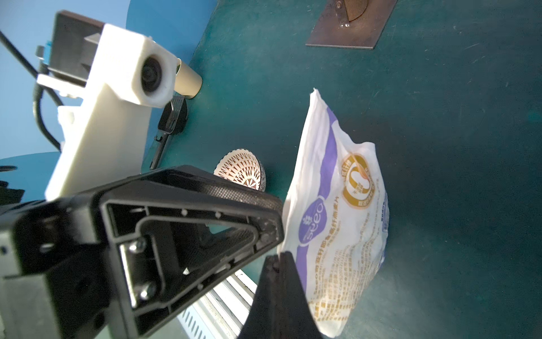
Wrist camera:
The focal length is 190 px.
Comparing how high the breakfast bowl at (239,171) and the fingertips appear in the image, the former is higher.
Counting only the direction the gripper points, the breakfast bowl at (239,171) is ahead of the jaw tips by 25.6 centimeters.
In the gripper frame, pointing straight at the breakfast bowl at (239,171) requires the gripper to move down.
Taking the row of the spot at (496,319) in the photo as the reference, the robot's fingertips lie above it.
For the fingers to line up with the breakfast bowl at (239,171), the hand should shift 6.2 centimeters to the left.
